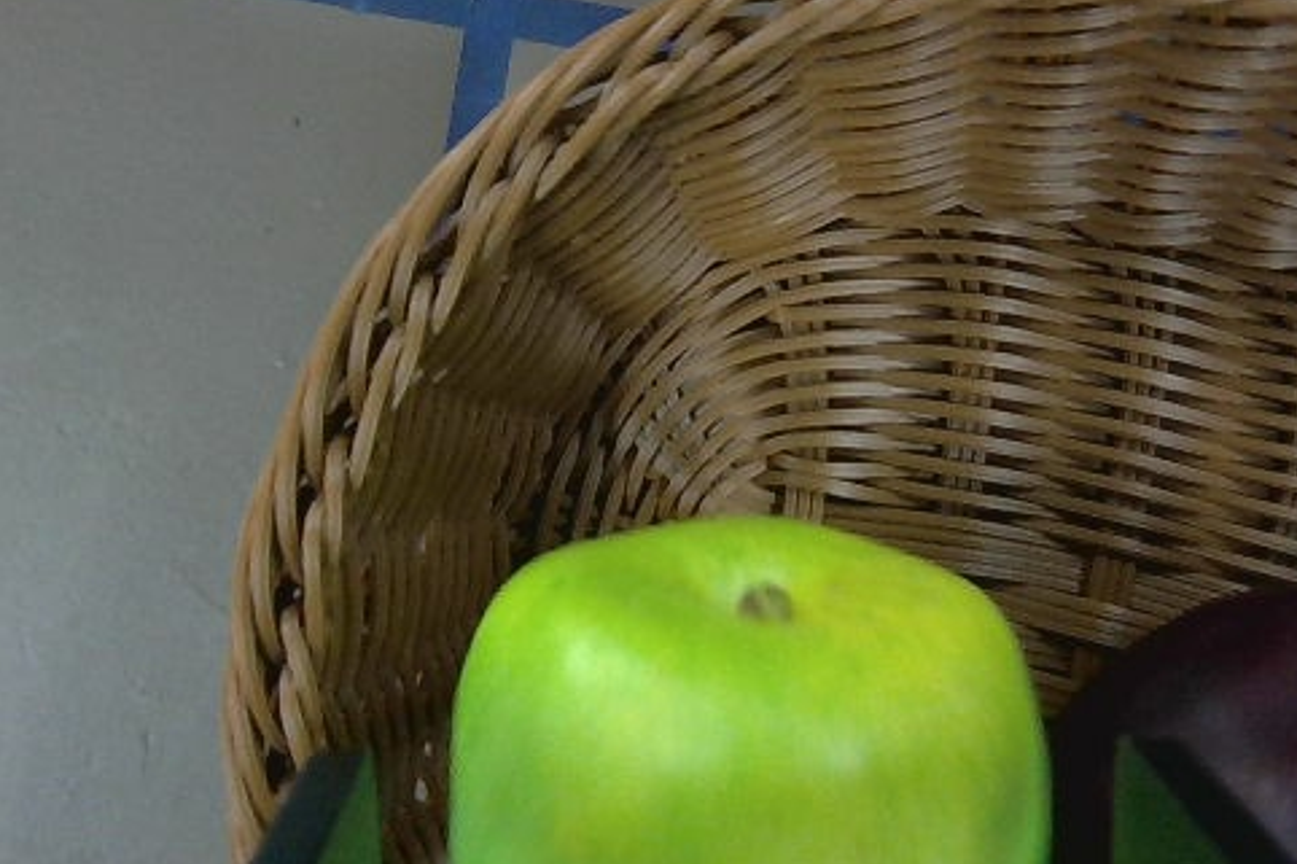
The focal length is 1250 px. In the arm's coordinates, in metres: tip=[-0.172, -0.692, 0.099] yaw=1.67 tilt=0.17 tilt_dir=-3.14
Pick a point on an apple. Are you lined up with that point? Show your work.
Apple: pixel (752, 741)
Going straight down, the gripper lands at: (738, 776)
Offset right in the image ≈ 0.002 m
Offset up in the image ≈ 0.006 m
Image right, in the arm's axes = (cos(yaw), sin(yaw)) = (cos(1.67), sin(1.67)) = (-0.099, 0.995)
Image up, in the arm's axes = (-sin(yaw), cos(yaw)) = (-0.995, -0.099)
Move = offset right · image right + offset up · image up = 0.002 · (-0.099, 0.995) + 0.006 · (-0.995, -0.099) = (-0.006, 0.001) m
Goal = tip + move = (-0.172, -0.692) + (-0.006, 0.001) = (-0.178, -0.691) m
Distance to move = √((-0.006)² + 0.001²) = 0.006 m
Lined up (within 0.02 m)? 0.006 < 0.02, so yes
